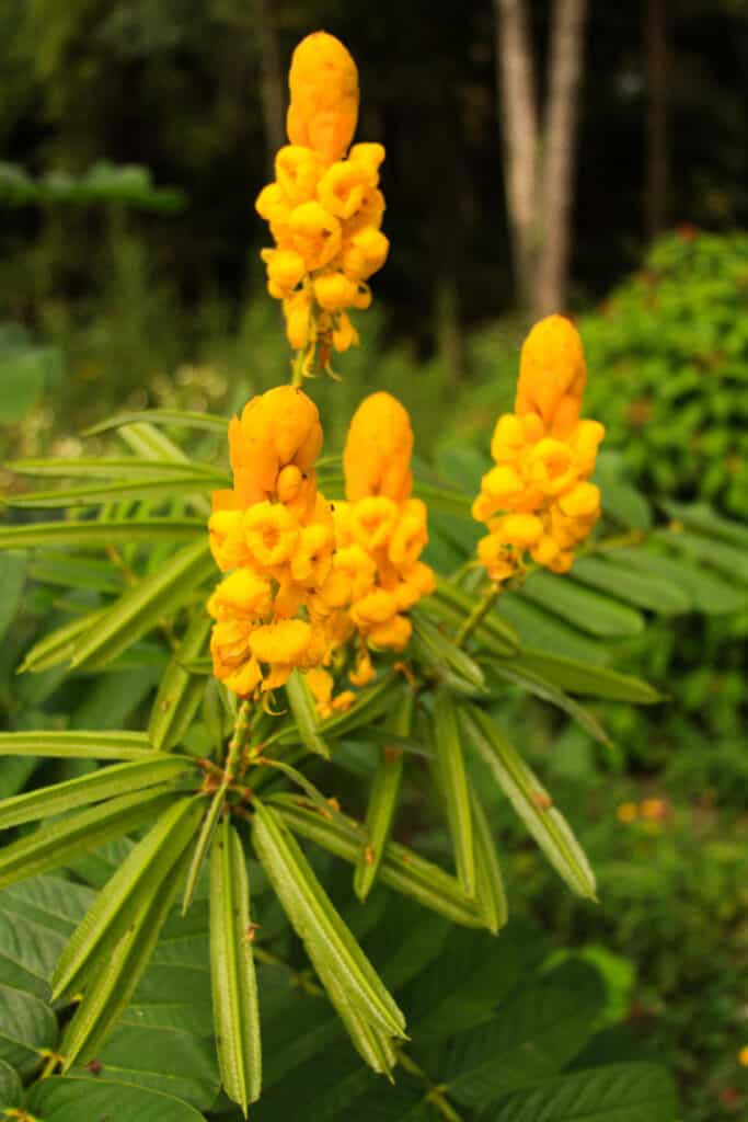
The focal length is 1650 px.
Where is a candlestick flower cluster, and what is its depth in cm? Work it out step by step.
Location: (542, 461)
Endpoints: (519, 571), (562, 318)
Span in pixels = sqrt((562 - 519)^2 + (571 - 318)^2) = 257 px
Real span ≈ 11.8 cm
Distance = focal length * real span / span in pixels = 1650 * 11.8 / 257 = 75.8 cm
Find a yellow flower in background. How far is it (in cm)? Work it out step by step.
Location: (323, 206)
Endpoints: (320, 365), (323, 32)
Span in pixels = sqrt((323 - 320)^2 + (365 - 32)^2) = 333 px
Real span ≈ 16.2 cm
Distance = focal length * real span / span in pixels = 1650 * 16.2 / 333 = 80.3 cm
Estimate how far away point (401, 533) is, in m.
0.75
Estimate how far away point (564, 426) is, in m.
0.77
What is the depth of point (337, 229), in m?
0.80
